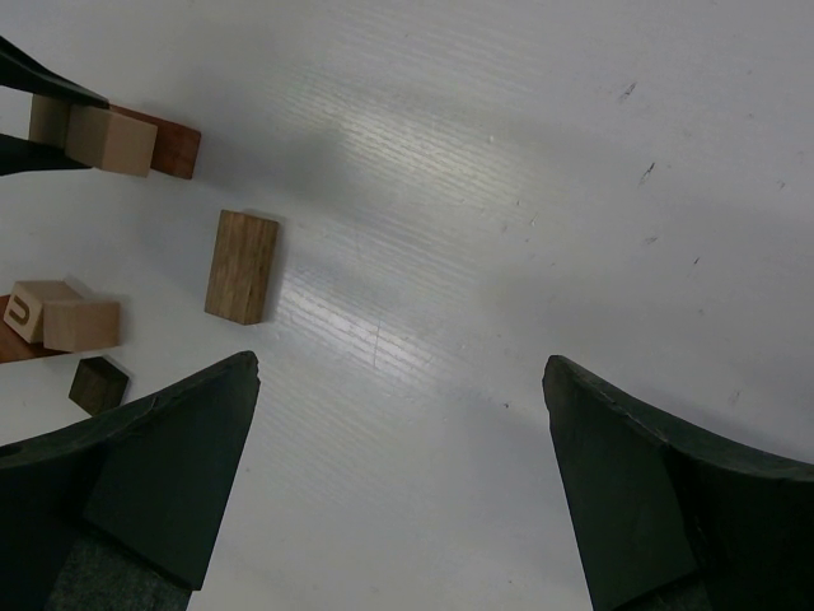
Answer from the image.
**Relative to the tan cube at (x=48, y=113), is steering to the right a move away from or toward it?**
away from

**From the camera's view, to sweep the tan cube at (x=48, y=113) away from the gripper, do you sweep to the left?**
yes

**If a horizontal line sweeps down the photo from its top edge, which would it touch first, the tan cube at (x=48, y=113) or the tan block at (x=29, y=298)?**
the tan cube

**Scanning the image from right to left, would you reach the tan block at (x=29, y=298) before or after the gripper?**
after

